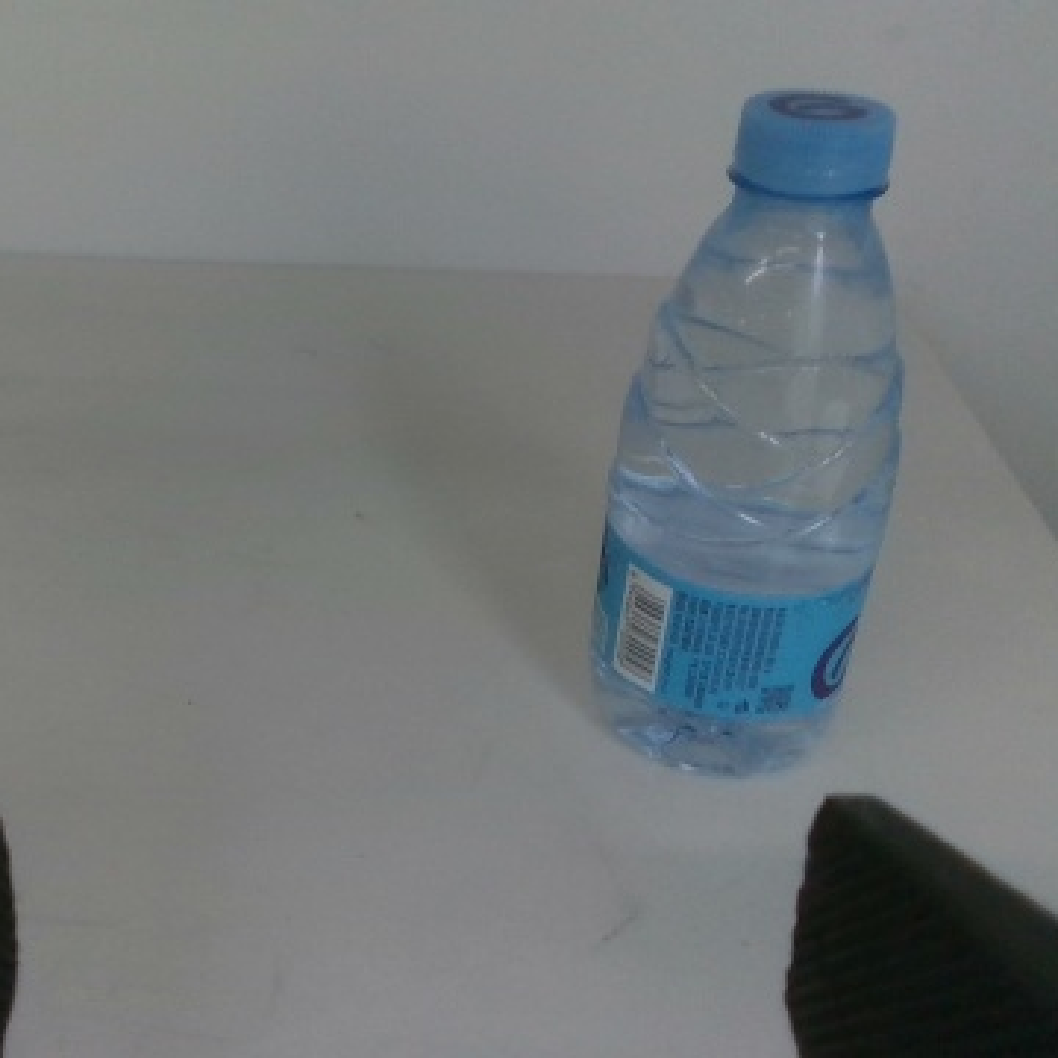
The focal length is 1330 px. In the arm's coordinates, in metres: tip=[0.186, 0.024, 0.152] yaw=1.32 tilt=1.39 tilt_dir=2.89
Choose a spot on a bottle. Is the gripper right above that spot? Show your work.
Bottle: at (762, 436)
Going straight down, the gripper lands: below the picture
Gap right in the picture ≈ 0.086 m
Gap up in the picture ≈ 0.177 m
Picture right, in the arm's axes = (cos(yaw), sin(yaw)) = (cos(1.32), sin(1.32)) = (0.248, 0.969)
Picture up, in the arm's axes = (-sin(yaw), cos(yaw)) = (-0.969, 0.248)
Move = gap right × picture right + gap up × picture up = 0.086 × (0.248, 0.969) + 0.177 × (-0.969, 0.248) = (-0.150, 0.127) m
New position = tip + move = (0.186, 0.024) + (-0.150, 0.127) = (0.036, 0.151) m
Distance to move = √((-0.150)² + 0.127²) = 0.197 m
Lined up (within 0.02 m)? 0.197 ≥ 0.02, so no
